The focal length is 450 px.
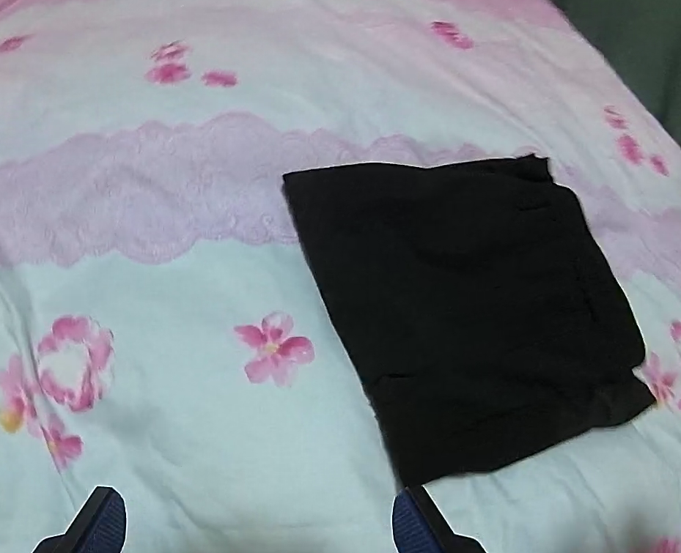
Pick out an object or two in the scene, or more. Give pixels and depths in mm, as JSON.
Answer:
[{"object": "flowered bedspread", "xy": [154, 245], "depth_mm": 315}, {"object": "black pants", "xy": [469, 311], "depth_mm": 310}]

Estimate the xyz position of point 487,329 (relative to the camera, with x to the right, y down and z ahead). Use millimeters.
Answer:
(103, 33, 303)

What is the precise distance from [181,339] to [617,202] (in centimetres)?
49.1

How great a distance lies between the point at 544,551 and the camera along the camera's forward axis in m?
0.257

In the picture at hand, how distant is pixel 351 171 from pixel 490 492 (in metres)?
0.265

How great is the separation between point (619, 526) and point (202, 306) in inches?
14.38

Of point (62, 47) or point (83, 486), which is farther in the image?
point (62, 47)

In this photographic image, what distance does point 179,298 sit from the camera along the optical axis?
0.295 metres

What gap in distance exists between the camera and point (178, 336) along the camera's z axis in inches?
10.96

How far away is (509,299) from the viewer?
0.329 m

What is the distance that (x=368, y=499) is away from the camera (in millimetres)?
253

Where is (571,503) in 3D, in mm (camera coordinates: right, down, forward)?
(182, 154, 276)

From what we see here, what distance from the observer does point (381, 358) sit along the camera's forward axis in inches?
10.95

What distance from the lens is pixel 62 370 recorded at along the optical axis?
0.842ft

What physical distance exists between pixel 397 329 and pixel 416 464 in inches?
3.35

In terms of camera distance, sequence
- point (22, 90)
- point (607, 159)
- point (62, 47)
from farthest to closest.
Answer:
point (607, 159), point (62, 47), point (22, 90)

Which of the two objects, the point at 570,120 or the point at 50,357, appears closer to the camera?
the point at 50,357

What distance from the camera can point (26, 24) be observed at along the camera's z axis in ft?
1.521
